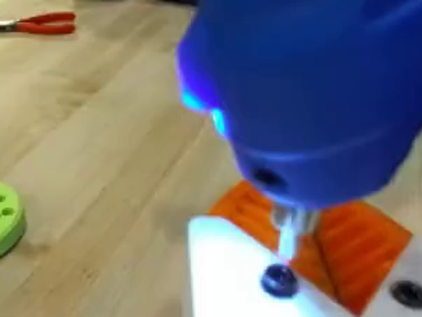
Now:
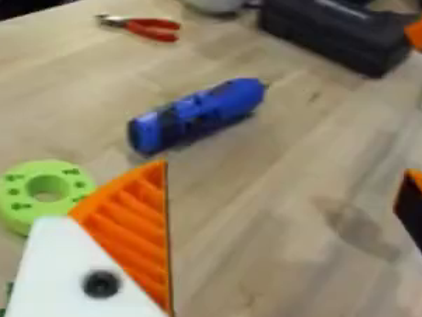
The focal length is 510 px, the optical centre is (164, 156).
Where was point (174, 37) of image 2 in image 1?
[72, 27]
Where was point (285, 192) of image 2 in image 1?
[222, 150]
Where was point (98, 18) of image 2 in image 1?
out of view
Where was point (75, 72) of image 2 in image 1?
out of view
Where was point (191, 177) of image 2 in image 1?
[121, 161]
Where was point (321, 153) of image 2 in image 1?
hidden
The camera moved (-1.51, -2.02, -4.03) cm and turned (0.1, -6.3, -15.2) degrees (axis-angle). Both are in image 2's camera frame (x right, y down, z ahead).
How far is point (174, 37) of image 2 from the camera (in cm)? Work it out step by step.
In image 1: (72, 27)
Lens distortion: small
Without the rotation = (72, 27) rotated by (-0.1, 6.3, 15.2) degrees = (165, 17)
Shift in y = 17 - 37 = -20 px
Pixels from centre = 17 - 156 = -139 px
Depth = (focal length * move down - pixels from centre * move ahead) / shift = (510 * (-2.02) - (-139) * (-4.03)) / (-20) = (-1030.2 - 560.17) / (-20) = -1590.37 / (-20) = 79.5 cm
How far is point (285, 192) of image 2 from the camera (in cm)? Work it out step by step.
In image 1: (222, 150)
Lens distortion: small
Without the rotation = (222, 150) rotated by (-0.1, 6.3, 15.2) degrees = (279, 174)
Shift in y = 174 - 192 = -18 px
Pixels from centre = 174 - 156 = 18 px
Depth = (focal length * move down - pixels from centre * move ahead) / shift = (510 * (-2.02) - 18 * (-4.03)) / (-18) = (-1030.2 - (-72.54)) / (-18) = -957.66 / (-18) = 53.2 cm
